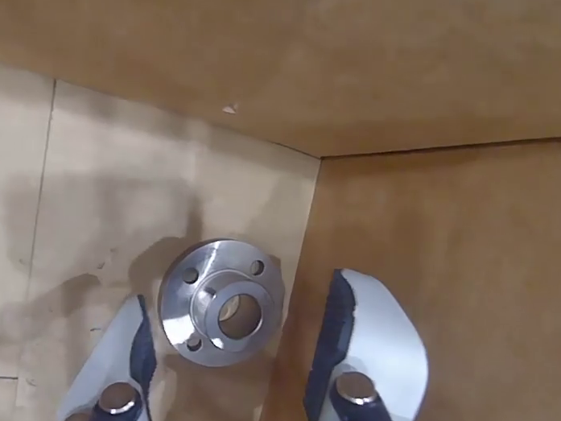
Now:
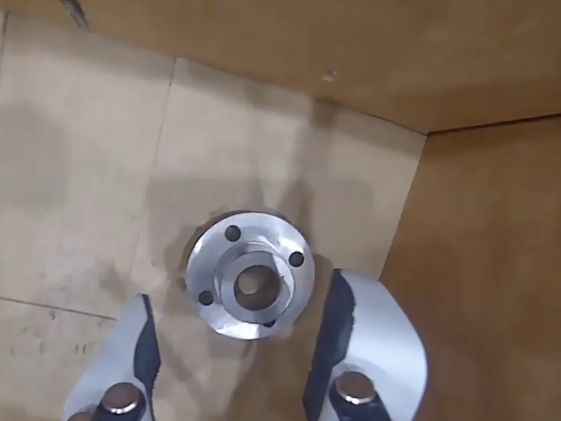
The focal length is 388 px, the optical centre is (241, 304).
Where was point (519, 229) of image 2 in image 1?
[422, 254]
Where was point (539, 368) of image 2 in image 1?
[454, 385]
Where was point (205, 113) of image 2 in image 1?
[95, 141]
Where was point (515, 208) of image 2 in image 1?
[416, 233]
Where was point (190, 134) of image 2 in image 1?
[80, 165]
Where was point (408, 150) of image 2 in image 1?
[305, 174]
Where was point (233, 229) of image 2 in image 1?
moved
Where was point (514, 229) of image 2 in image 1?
[417, 254]
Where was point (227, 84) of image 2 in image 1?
[118, 110]
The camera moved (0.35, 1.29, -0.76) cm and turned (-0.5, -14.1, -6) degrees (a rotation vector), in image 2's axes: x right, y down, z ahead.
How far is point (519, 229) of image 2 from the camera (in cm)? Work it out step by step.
In image 1: (422, 254)
Lens distortion: too large to triangulate
Depth by eye ≈ 11.0 cm
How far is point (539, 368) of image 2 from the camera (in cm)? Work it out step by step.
In image 1: (454, 385)
Lens distortion: too large to triangulate
Depth by eye ≈ 9.7 cm
